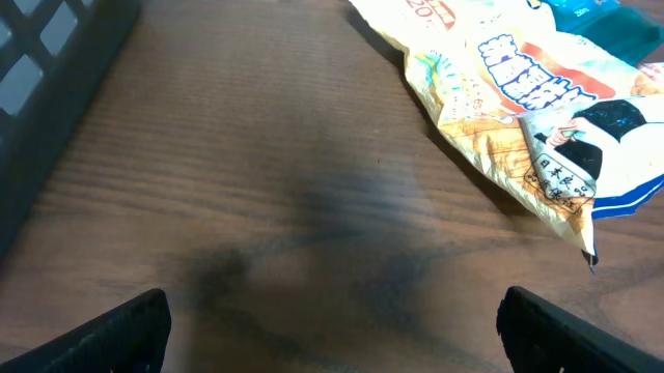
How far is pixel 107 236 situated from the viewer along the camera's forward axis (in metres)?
0.169

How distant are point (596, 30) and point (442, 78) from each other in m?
0.134

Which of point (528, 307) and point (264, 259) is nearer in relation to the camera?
point (528, 307)

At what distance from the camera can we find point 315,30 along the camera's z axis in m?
0.246

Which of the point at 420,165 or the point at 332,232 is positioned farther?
the point at 420,165

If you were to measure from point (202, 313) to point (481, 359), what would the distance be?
0.438 feet

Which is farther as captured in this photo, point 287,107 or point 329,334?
point 287,107

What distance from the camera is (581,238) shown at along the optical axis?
0.480 ft

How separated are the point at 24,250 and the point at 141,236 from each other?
54 millimetres

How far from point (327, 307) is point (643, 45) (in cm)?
27.9

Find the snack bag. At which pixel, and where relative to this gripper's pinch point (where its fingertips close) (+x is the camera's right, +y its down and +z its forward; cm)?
(519, 93), offset (10.9, -8.8, 10.0)

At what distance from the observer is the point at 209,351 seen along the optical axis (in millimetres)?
150

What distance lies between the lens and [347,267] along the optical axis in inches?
6.78

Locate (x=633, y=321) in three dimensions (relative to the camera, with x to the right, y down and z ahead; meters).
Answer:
(0.154, 0.069, 0.172)

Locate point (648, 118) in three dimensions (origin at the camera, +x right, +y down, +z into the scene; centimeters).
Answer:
(13.6, -3.0, 14.4)

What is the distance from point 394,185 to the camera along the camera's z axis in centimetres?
19.5

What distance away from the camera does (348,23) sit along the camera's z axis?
252 mm

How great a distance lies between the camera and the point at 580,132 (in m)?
0.146
